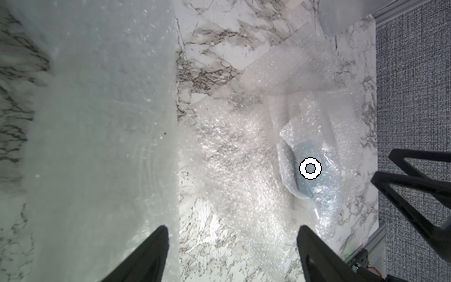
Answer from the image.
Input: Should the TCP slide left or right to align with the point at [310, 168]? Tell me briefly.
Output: My answer: right.
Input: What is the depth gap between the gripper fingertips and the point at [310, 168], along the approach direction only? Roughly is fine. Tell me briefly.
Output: Approx. 15 centimeters.
